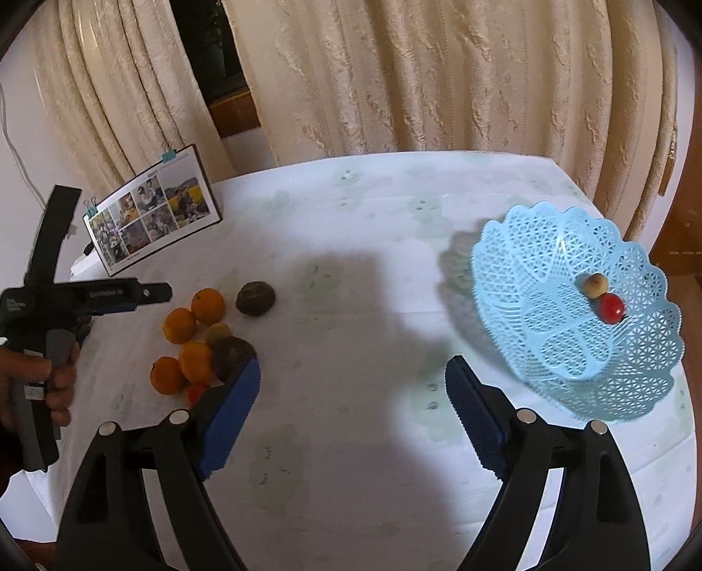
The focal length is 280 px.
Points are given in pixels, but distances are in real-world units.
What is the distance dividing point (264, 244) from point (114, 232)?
1.105 feet

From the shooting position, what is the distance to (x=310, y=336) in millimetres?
244

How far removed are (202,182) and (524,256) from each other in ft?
1.505

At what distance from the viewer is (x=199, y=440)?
0.063 meters

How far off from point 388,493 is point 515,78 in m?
0.814

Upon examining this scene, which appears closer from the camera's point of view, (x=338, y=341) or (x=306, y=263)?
(x=338, y=341)

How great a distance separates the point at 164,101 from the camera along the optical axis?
474 mm

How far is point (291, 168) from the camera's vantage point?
445 millimetres

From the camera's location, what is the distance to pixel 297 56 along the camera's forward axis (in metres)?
0.469

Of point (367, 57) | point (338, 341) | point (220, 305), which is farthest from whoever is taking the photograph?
point (367, 57)

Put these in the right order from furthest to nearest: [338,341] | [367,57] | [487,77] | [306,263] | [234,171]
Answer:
1. [234,171]
2. [367,57]
3. [487,77]
4. [306,263]
5. [338,341]

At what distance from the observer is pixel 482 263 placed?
0.664 ft

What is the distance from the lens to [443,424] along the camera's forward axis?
0.171 metres

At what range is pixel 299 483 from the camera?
16.0 centimetres

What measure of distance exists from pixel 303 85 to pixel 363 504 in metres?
0.733

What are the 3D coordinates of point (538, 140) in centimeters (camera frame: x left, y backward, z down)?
(-49.9, -54.1, -38.7)

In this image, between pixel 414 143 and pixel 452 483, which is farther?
pixel 414 143

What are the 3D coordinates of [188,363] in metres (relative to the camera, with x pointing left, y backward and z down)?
(0.146, -0.213, 0.070)

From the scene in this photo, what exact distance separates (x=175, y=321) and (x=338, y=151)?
54.8 cm

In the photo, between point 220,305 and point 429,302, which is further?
point 220,305

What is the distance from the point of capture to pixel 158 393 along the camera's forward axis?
0.225 metres

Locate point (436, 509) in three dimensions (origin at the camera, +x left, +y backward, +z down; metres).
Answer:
(-0.056, -0.132, 0.145)

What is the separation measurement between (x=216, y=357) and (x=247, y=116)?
27.65 inches
